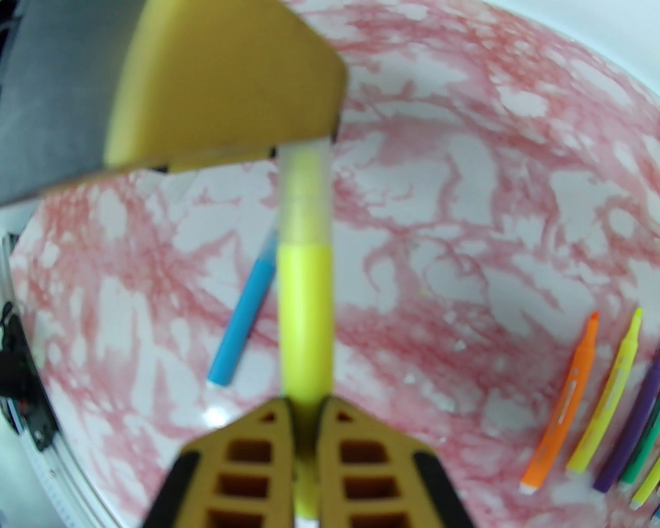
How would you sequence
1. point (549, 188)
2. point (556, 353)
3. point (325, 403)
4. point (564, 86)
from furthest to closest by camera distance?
point (564, 86) > point (549, 188) > point (556, 353) > point (325, 403)

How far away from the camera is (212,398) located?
22.2 cm

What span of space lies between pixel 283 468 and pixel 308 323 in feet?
0.127

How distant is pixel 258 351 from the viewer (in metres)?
0.226

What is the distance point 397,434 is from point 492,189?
0.204 meters

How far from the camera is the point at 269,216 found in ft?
0.866

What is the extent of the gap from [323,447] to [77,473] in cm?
35.0

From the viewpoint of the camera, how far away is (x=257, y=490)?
6.2cm

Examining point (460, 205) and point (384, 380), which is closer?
point (384, 380)

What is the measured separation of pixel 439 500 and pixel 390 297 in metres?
0.169

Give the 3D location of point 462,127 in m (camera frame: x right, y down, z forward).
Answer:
(0.123, -0.098, 0.244)

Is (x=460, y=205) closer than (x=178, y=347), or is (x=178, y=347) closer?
(x=460, y=205)

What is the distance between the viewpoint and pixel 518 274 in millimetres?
193

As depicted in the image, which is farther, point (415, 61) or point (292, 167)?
point (415, 61)

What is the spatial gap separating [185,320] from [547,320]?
0.852 feet

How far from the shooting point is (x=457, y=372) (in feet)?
0.604

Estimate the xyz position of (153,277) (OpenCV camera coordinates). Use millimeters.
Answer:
(-135, 24, 277)

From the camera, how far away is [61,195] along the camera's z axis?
0.391 meters

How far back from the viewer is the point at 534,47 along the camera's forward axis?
25.3cm

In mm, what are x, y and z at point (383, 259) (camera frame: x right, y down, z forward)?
(49, 7, 225)

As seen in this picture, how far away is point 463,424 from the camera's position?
17.0 centimetres

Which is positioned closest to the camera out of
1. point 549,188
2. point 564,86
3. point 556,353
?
point 556,353

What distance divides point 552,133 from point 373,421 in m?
0.272
